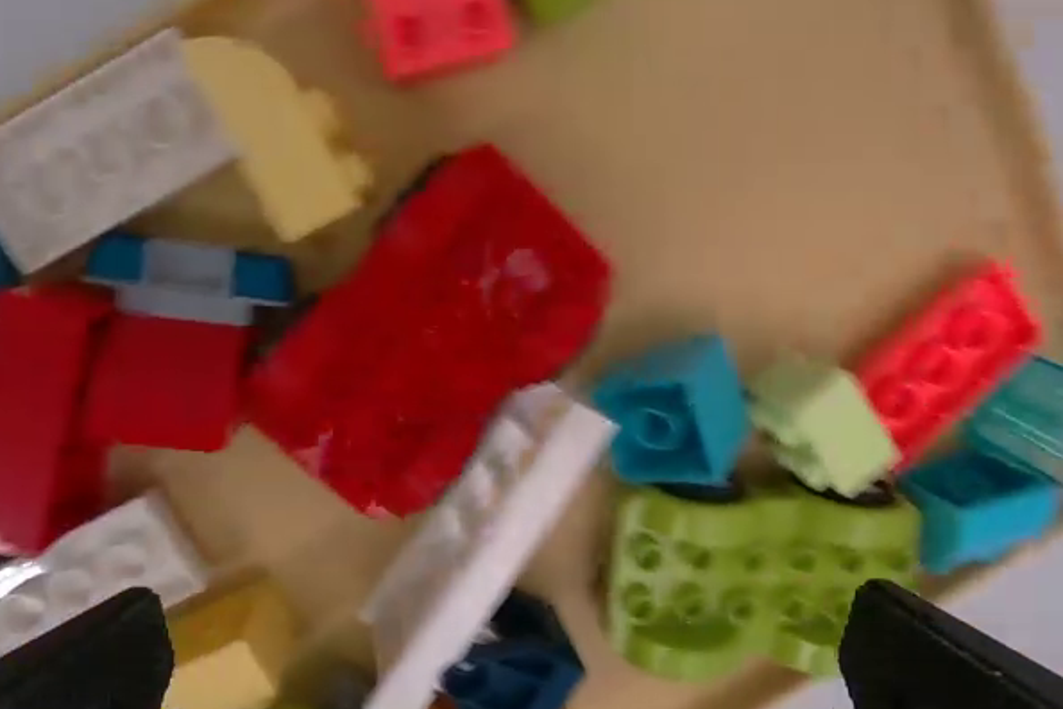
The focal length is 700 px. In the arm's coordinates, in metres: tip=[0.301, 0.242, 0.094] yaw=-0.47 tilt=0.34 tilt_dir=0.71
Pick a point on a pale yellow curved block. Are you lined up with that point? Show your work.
Pale yellow curved block: pixel (287, 135)
Spot straight below the gripper: (462, 451)
Offset right in the picture ~ -0.040 m
Offset up in the picture ~ 0.079 m
Picture right, in the arm's axes = (cos(yaw), sin(yaw)) = (cos(-0.47), sin(-0.47)) = (0.892, -0.453)
Picture up, in the arm's axes = (-sin(yaw), cos(yaw)) = (0.453, 0.892)
Move = offset right * picture right + offset up * picture up = -0.040 * (0.892, -0.453) + 0.079 * (0.453, 0.892) = (0.000, 0.089) m
New position = tip + move = (0.301, 0.242) + (0.000, 0.089) = (0.301, 0.331) m
Distance to move = sqrt(0.000**2 + 0.089**2) = 0.089 m
Lined up (within 0.02 m)? 0.089 >= 0.02, so no
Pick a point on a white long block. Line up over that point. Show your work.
White long block: pixel (485, 554)
Spot straight below the gripper: (462, 451)
Offset right in the picture ~ 0.005 m
Offset up in the picture ~ -0.028 m
Picture right, in the arm's axes = (cos(yaw), sin(yaw)) = (cos(-0.47), sin(-0.47)) = (0.892, -0.453)
Picture up, in the arm's axes = (-sin(yaw), cos(yaw)) = (0.453, 0.892)
Move = offset right * picture right + offset up * picture up = 0.005 * (0.892, -0.453) + (-0.028) * (0.453, 0.892) = (-0.008, -0.027) m
New position = tip + move = (0.301, 0.242) + (-0.008, -0.027) = (0.293, 0.215) m
Distance to move = sqrt((-0.008)**2 + (-0.027)**2) = 0.028 m
Lined up to begin with (within 0.02 m)? 0.028 >= 0.02, so no
